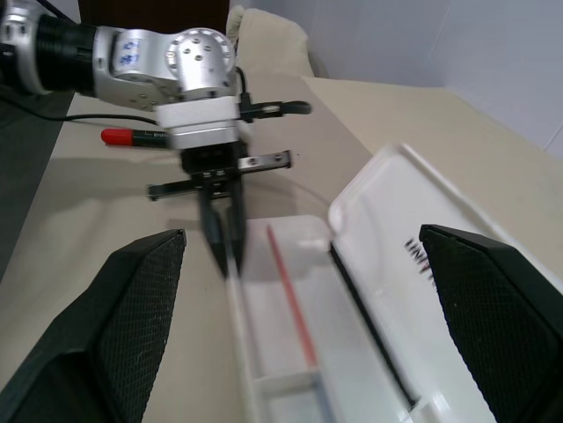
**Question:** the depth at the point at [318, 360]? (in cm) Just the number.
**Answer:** 22.2

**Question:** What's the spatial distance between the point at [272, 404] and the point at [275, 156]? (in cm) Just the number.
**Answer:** 17.0

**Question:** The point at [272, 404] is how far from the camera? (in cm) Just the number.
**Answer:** 19.6

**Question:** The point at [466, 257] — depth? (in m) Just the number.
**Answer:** 0.080

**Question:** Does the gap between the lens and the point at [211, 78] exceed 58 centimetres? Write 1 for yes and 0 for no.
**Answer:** 0

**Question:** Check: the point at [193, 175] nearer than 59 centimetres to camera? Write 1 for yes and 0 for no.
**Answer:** 1

